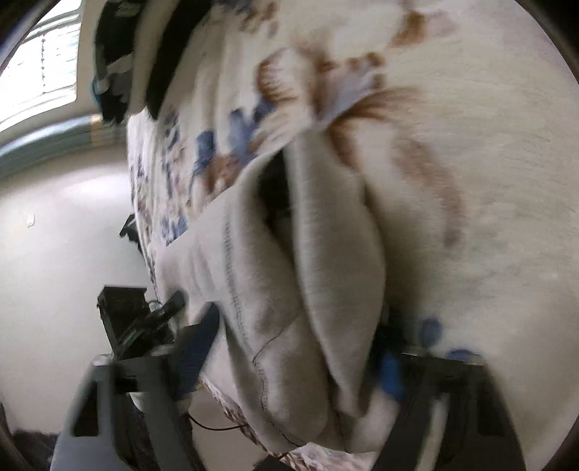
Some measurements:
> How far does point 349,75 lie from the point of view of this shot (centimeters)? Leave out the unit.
7.9
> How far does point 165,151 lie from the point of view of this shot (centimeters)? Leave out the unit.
29.8
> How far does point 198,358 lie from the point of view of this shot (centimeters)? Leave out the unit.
8.2
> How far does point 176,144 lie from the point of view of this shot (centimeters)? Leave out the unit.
25.4
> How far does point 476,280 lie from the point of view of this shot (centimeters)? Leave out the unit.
6.0
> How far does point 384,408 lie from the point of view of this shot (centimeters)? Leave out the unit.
8.1
